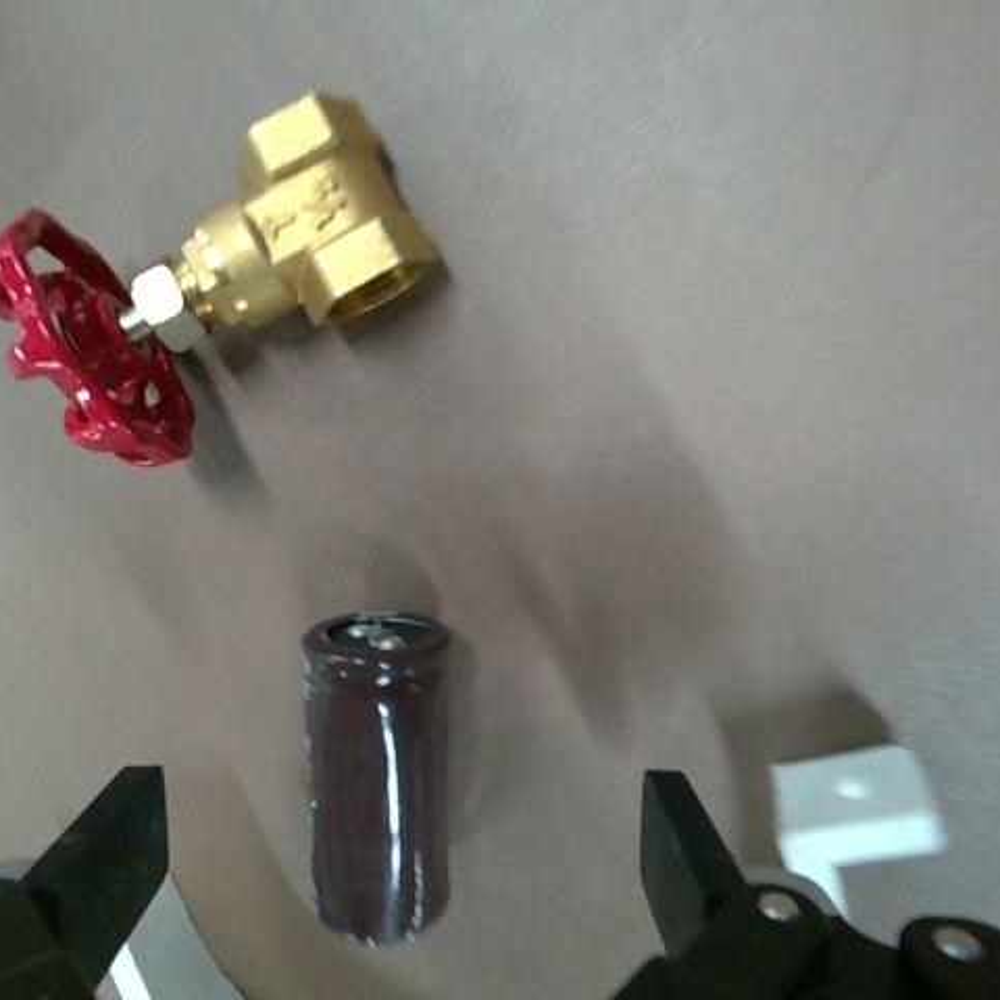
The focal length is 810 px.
If I'm facing the camera, should I look to my right or left of the red handwheel at <130, 407> to find the brass valve at <319, 234>?

Left

Sweeping across the image from its left edge, which of the brass valve at <319, 234> or the red handwheel at <130, 407> would the gripper draw level with first?

The red handwheel

If the picture loses rows of pixels from its bottom, does the red handwheel at <130, 407> outlast the brass valve at <319, 234>?

No

